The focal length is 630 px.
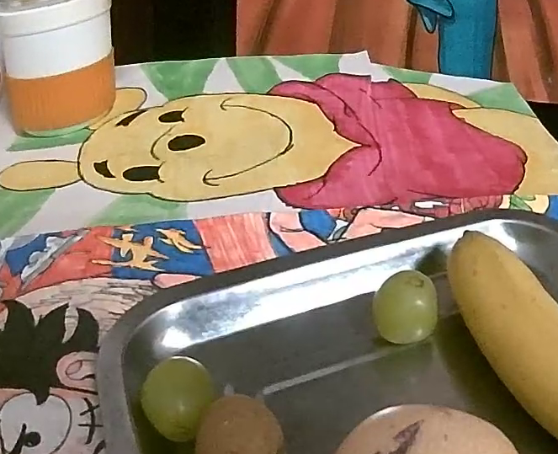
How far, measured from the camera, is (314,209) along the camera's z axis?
11.48 inches

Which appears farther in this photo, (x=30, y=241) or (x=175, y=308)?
(x=30, y=241)

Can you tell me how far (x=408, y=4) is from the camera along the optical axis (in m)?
0.677

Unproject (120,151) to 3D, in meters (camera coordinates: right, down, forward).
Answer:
(-0.101, -0.050, 0.388)

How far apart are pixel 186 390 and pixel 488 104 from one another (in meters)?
0.350

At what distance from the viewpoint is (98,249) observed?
280 millimetres

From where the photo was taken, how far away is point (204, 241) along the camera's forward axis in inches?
11.02

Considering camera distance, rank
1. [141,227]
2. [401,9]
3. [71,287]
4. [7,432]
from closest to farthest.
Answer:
[7,432]
[71,287]
[141,227]
[401,9]

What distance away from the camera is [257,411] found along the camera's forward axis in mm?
177

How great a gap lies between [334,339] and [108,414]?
0.282 feet

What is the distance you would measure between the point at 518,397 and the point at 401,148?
8.58 inches

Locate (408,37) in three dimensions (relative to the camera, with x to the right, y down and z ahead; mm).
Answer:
(140, -224, 699)

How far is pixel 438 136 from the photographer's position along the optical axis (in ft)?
1.306

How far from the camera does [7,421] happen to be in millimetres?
202

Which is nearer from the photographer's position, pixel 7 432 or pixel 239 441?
pixel 239 441

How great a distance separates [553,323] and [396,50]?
57.9 centimetres

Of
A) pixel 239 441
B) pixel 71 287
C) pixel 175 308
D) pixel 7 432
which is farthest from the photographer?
pixel 71 287

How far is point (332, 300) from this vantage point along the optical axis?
0.799 feet

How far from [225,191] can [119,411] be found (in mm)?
162

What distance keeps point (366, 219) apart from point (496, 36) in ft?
1.666

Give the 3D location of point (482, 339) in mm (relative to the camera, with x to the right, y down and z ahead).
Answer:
(68, 38, 201)

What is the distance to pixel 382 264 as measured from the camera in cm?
25.0

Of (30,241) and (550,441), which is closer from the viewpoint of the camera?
(550,441)
